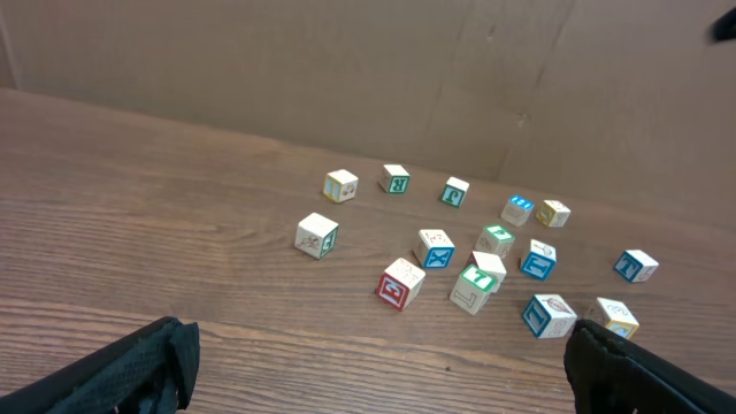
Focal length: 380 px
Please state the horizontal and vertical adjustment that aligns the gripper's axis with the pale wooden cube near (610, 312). 24 centimeters to the right; 18 centimeters down
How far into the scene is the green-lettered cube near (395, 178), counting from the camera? 51 centimeters
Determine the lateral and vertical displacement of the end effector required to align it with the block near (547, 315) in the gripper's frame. 16 centimeters to the right; 16 centimeters down
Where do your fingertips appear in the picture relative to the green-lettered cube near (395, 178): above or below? below
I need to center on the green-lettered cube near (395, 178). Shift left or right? right
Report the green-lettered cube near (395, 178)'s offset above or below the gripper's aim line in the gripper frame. 12 centimeters down
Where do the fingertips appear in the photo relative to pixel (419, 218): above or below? below
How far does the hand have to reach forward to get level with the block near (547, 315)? 19 centimeters
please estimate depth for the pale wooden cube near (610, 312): 36 centimeters
